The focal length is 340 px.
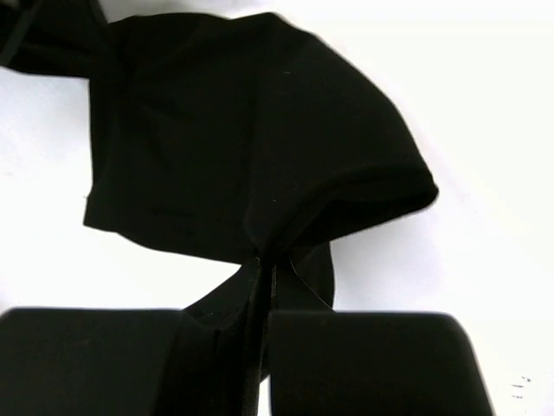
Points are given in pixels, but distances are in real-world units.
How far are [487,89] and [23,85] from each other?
0.356 metres

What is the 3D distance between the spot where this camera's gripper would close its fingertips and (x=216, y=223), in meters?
0.138

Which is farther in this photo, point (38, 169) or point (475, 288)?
point (475, 288)

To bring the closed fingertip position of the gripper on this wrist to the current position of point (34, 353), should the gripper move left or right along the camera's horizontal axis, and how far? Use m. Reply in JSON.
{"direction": "left", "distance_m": 0.017}

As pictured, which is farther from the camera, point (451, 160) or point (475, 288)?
point (475, 288)

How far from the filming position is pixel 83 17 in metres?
0.191

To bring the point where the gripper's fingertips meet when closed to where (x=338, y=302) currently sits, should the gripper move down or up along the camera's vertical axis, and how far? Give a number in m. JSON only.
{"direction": "down", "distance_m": 0.070}

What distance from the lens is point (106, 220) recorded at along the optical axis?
0.274 m

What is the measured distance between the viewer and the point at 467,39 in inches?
9.58

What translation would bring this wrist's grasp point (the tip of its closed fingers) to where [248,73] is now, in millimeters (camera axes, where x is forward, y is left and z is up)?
(98, 21, 116)

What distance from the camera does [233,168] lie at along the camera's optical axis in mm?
268

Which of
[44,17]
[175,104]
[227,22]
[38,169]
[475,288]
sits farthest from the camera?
[475,288]

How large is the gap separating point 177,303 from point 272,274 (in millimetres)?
245

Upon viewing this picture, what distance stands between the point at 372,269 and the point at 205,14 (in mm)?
243

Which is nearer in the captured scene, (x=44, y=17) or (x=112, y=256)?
(x=44, y=17)

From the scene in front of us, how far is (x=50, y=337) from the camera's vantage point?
0.032m

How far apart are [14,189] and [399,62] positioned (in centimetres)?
33.2

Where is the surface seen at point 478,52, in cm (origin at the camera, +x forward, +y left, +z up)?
(24.6, -14.2, 11.2)

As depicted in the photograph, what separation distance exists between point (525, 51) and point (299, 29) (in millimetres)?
166

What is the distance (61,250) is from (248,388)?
30.7cm

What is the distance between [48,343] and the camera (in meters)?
0.032

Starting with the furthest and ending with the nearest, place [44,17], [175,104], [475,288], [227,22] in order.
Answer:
[475,288]
[175,104]
[227,22]
[44,17]

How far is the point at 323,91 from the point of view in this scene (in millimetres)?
196

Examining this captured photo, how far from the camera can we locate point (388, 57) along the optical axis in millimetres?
249

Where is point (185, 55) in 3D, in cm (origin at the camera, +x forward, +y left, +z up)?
(24.3, 7.1, 10.8)

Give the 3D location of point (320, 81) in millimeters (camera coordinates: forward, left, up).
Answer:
(201, -21, 73)

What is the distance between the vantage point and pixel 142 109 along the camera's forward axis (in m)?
0.260
